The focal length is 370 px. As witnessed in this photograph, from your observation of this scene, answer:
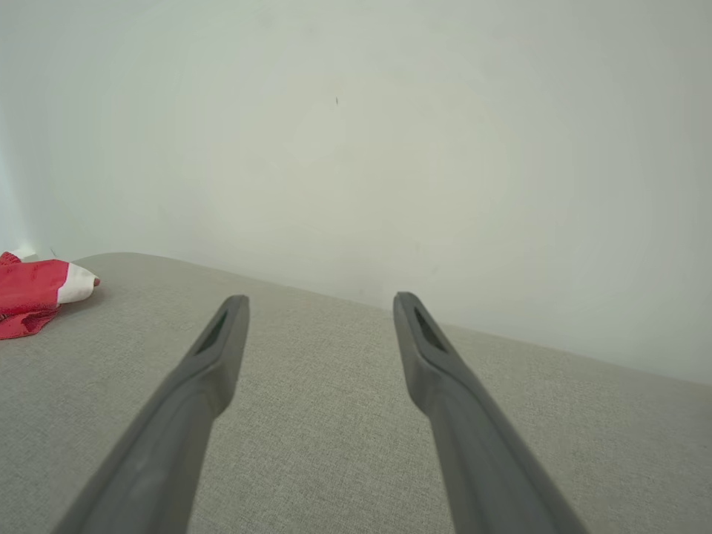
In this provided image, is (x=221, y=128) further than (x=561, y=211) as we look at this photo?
Yes

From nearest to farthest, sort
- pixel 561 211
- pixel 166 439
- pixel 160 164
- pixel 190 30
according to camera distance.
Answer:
1. pixel 166 439
2. pixel 561 211
3. pixel 190 30
4. pixel 160 164

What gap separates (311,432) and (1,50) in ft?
3.65

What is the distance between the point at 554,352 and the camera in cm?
40.2

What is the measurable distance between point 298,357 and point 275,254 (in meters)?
0.37

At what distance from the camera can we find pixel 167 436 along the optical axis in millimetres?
63

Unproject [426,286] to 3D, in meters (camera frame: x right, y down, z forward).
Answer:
(0.113, 0.032, 0.596)

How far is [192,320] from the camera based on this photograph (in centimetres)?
37.9

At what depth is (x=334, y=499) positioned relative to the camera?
222mm

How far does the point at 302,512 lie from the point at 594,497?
0.19m

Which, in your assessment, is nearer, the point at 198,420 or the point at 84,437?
the point at 198,420

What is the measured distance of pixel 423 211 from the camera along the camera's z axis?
0.56 m

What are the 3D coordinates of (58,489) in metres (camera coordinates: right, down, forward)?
(-0.187, 0.141, 0.211)

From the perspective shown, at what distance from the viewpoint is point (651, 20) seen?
0.40 meters

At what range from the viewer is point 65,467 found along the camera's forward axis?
22.4 cm

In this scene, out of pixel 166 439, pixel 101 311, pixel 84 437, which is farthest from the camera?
pixel 101 311

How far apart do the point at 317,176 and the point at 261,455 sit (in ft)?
1.46

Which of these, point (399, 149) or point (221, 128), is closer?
point (399, 149)

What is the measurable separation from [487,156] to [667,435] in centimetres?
35.8

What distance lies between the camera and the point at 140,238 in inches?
31.18

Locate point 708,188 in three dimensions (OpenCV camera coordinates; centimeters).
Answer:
(41.3, -9.2, 43.4)

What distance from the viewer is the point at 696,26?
39.0 cm

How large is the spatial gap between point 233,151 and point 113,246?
0.45 m
